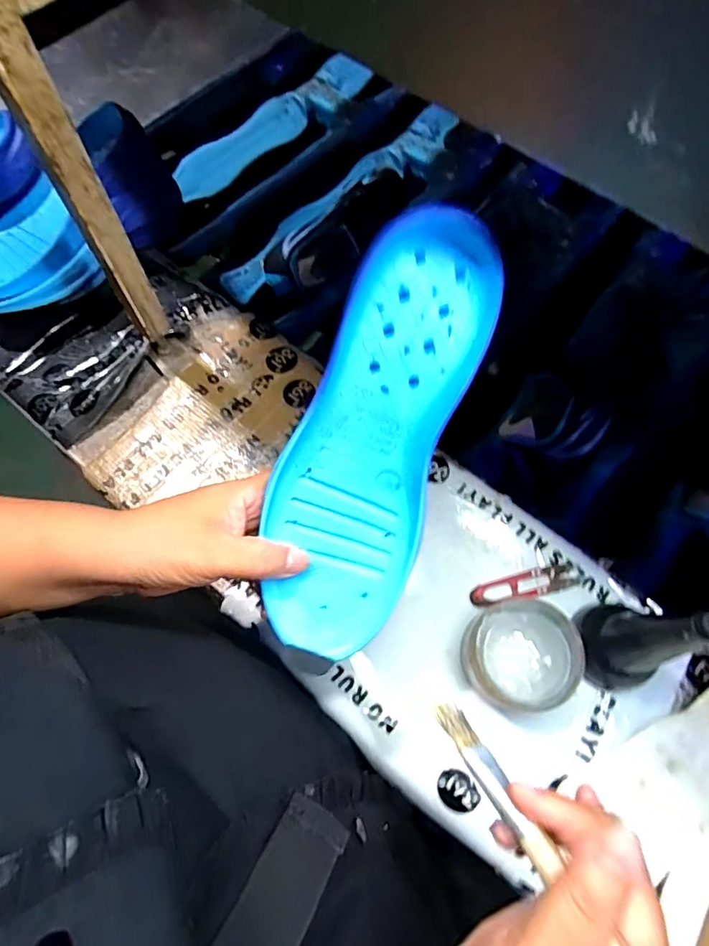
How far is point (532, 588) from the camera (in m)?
0.452
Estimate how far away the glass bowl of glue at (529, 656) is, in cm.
41.9
